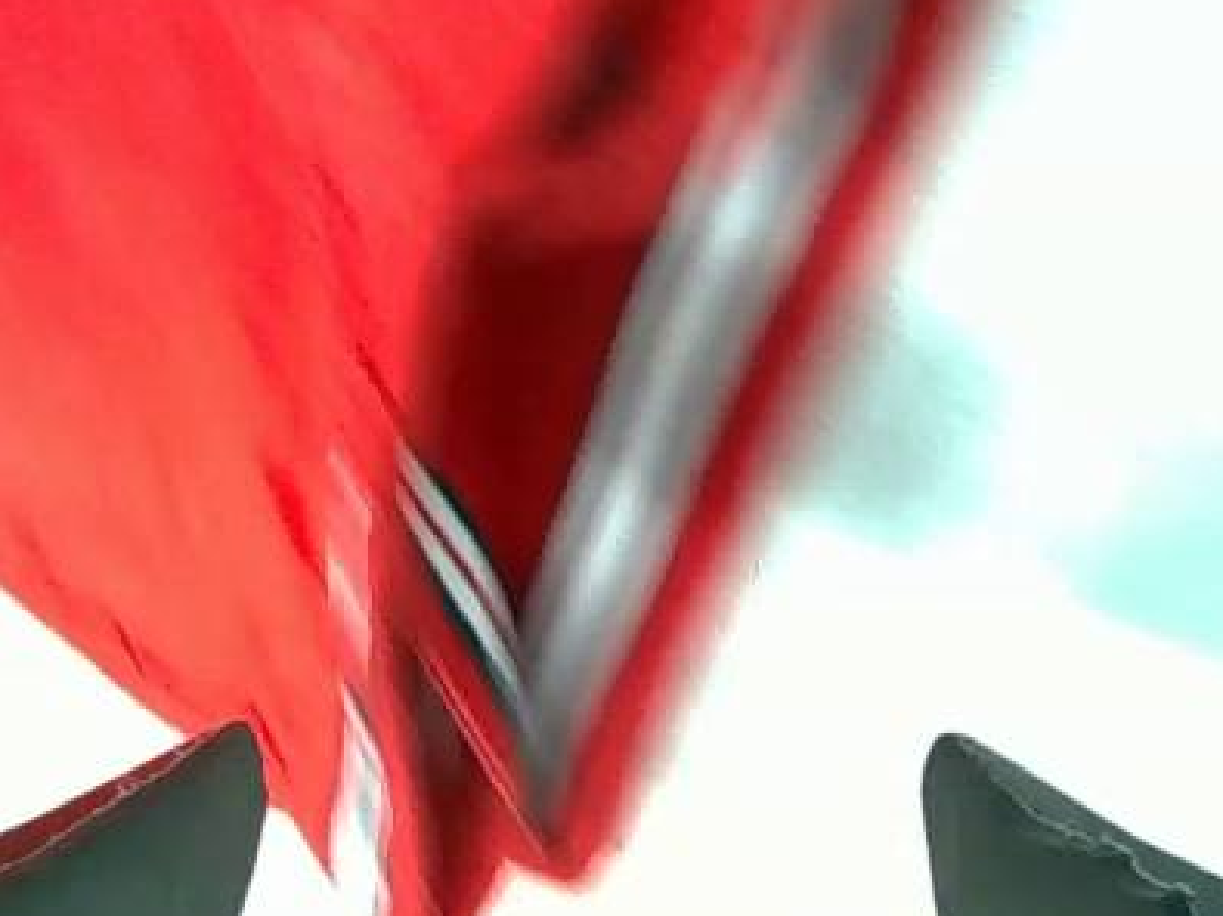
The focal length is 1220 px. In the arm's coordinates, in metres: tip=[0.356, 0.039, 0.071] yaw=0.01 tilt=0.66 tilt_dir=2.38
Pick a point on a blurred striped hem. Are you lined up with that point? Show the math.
Blurred striped hem: at (583, 580)
Going straight down, the gripper lands at: (787, 590)
Error right in the image ≈ -0.025 m
Error up in the image ≈ 0.004 m
Image right, in the arm's axes = (cos(yaw), sin(yaw)) = (cos(0.01), sin(0.01)) = (1.000, 0.010)
Image up, in the arm's axes = (-sin(yaw), cos(yaw)) = (-0.010, 1.000)
Move = error right × image right + error up × image up = -0.025 × (1.000, 0.010) + 0.004 × (-0.010, 1.000) = (-0.025, 0.004) m
New position = tip + move = (0.356, 0.039) + (-0.025, 0.004) = (0.331, 0.043) m
Distance to move = √((-0.025)² + 0.004²) = 0.025 m
Lined up (within 0.02 m)? 0.025 ≥ 0.02, so no
